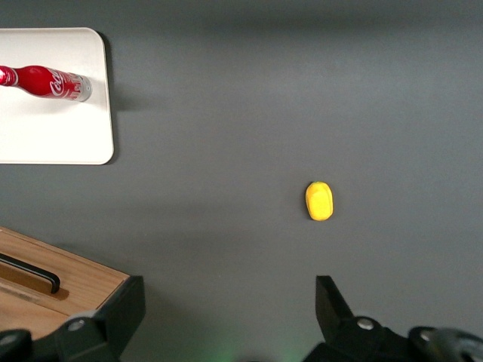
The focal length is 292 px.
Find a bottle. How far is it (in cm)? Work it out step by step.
Position in the image: (50, 82)
Edges: (42, 97), (47, 66)
Apparent size = √((47 − 42)² + (97 − 66)²) = 31 px
True size ≈ 5.1 cm
Depth = focal length × true size ÷ apparent size = 292 × 5.1 ÷ 31 = 48.0 cm
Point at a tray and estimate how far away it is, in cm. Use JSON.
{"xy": [53, 136], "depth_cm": 61.0}
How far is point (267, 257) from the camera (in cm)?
63.8
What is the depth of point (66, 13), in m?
0.557
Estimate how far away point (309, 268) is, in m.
0.638
